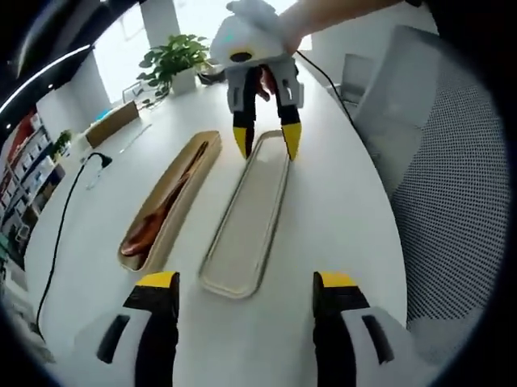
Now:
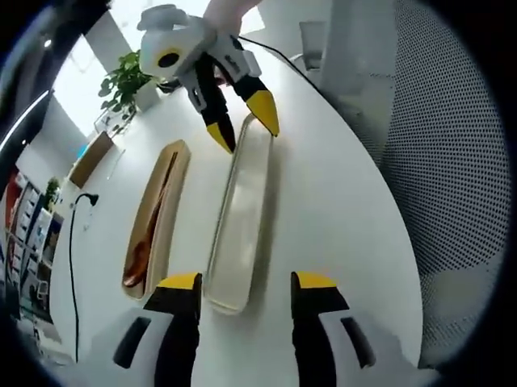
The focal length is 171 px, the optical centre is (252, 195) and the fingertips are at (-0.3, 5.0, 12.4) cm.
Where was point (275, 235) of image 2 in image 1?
[276, 241]
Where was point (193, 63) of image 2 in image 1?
[248, 67]
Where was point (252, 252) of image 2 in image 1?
[263, 249]
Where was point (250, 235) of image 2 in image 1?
[258, 235]
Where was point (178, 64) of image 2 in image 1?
[240, 64]
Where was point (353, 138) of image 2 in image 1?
[373, 174]
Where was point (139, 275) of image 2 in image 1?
[141, 247]
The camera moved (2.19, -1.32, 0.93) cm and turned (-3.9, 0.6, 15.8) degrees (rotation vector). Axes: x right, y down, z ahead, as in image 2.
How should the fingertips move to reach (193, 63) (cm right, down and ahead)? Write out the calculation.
Same point in image 1: (248, 67)
Lens distortion: too large to triangulate
Depth ≈ 14.6 cm
Right of the camera ≈ -6.8 cm
Down from the camera ≈ -15.4 cm
From the fingertips = (right, down, depth) - fingertips = (-6.8, -15.4, 14.6) - (-0.3, 5.0, 12.4) = (-6.5, -20.4, 2.2) cm
Is that point where the fingertips would close? no
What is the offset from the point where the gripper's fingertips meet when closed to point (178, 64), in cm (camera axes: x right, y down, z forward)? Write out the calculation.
Same point in image 1: (240, 64)
Lens distortion: too large to triangulate
Depth ≈ 13.0 cm
Right of the camera ≈ -7.9 cm
Down from the camera ≈ -14.0 cm
From the fingertips = (right, down, depth) - fingertips = (-7.9, -14.0, 13.0) - (-0.3, 5.0, 12.4) = (-7.6, -19.0, 0.6) cm
Is that point where the fingertips would close? no
